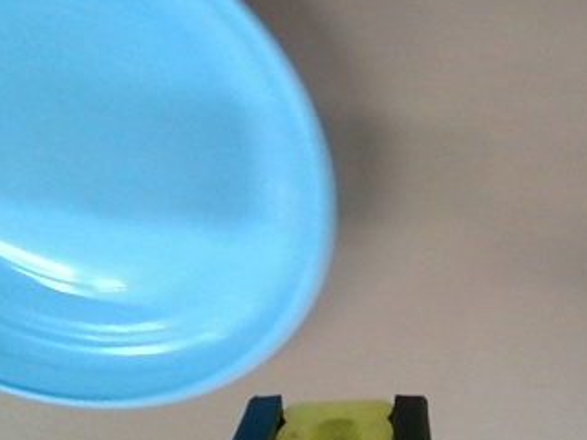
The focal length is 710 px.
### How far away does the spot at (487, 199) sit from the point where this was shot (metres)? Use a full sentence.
Measured from the camera, the spot at (487, 199) is 0.245 m away.

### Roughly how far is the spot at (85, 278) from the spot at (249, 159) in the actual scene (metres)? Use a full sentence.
distance from the spot at (85, 278) to the spot at (249, 159) is roughly 0.090 m

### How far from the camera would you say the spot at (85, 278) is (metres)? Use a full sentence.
From where the picture was taken, the spot at (85, 278) is about 0.289 m away.

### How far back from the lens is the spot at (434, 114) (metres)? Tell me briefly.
The depth of the spot at (434, 114) is 0.231 m.

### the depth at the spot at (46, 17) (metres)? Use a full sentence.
The distance between the lens and the spot at (46, 17) is 0.233 m.

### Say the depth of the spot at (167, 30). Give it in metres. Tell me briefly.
The scene depth at the spot at (167, 30) is 0.226 m.

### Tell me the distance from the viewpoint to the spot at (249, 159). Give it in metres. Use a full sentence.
Seen from the camera, the spot at (249, 159) lies at a depth of 0.245 m.

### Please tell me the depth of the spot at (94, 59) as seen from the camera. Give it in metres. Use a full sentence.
In this image, the depth of the spot at (94, 59) is roughly 0.238 m.

